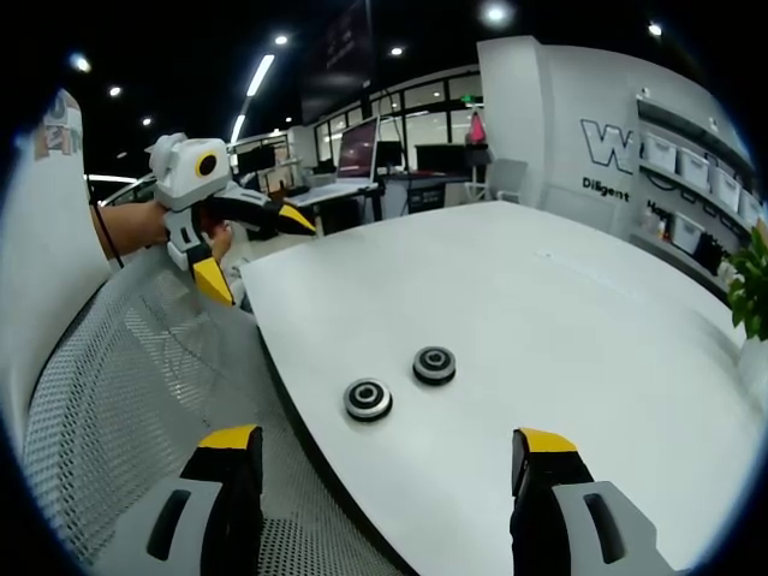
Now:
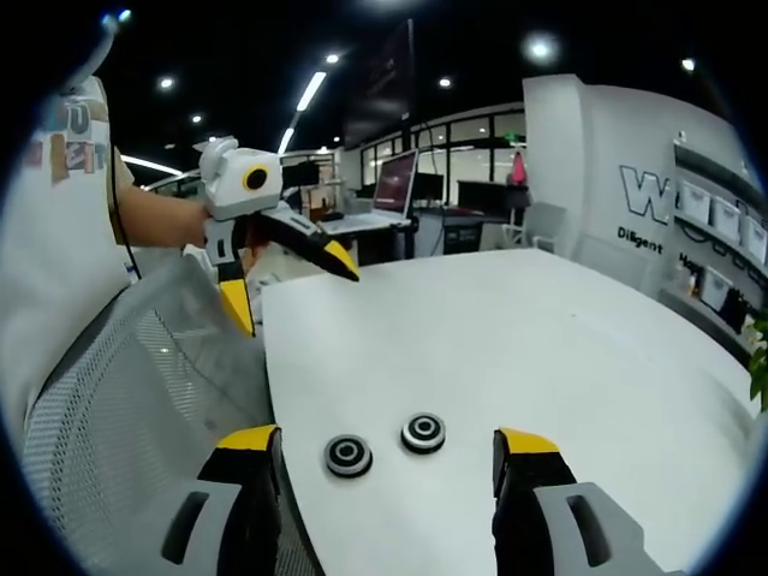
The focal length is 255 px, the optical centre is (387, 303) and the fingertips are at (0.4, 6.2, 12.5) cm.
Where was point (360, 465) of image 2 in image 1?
[382, 405]
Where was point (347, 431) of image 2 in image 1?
[363, 375]
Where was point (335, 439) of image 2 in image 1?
[353, 384]
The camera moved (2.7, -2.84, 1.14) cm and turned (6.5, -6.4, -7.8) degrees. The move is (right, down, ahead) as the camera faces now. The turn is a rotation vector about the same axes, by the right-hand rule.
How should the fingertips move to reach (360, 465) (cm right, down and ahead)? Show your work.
Match in image 1: (382, 405)
Lens distortion: too large to triangulate
Estimated depth ≈ 18.4 cm
Right of the camera ≈ -2.3 cm
Down from the camera ≈ 13.6 cm
From the fingertips = (right, down, depth) − fingertips = (-2.3, 13.6, 18.4) − (0.4, 6.2, 12.5) = (-2.7, 7.4, 5.9) cm
Would closing now pinch that exact spot? no
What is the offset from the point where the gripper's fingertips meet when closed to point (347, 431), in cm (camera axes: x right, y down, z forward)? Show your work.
Match in image 1: (363, 375)
Lens distortion: too large to triangulate
Estimated depth ≈ 23.7 cm
Right of the camera ≈ -4.1 cm
Down from the camera ≈ 13.1 cm
From the fingertips = (right, down, depth) − fingertips = (-4.1, 13.1, 23.7) − (0.4, 6.2, 12.5) = (-4.5, 6.9, 11.2) cm
Would closing now pinch that exact spot? no
